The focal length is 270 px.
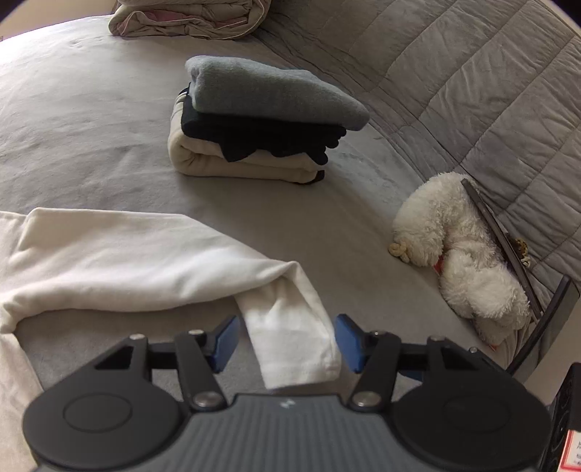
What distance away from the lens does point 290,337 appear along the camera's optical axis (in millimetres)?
195

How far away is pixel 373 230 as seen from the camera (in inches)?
14.05

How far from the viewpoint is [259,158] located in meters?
0.284

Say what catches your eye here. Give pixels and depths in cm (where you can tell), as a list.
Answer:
- cuff (290, 337): 19.5 cm
- folded duvet (189, 18)
- white plush toy (457, 247): 35.3 cm
- quilted headboard (472, 90): 39.5 cm

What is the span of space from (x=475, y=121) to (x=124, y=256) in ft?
2.082

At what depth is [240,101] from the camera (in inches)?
8.80

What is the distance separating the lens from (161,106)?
0.334 metres

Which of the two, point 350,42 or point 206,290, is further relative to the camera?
point 350,42

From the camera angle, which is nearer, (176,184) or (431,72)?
(176,184)

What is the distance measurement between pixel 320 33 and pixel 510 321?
2.806 ft

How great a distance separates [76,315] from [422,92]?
27.60 inches

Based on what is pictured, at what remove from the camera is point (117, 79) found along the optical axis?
13.43 inches

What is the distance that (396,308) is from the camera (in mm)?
293

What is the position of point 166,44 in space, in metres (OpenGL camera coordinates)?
(-0.319, 0.562, -0.499)

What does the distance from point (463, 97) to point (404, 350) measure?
59.4 centimetres

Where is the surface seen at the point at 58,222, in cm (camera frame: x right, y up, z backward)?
(-20.4, 3.1, -17.8)

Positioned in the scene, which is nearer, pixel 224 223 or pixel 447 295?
pixel 224 223

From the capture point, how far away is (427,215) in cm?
35.0
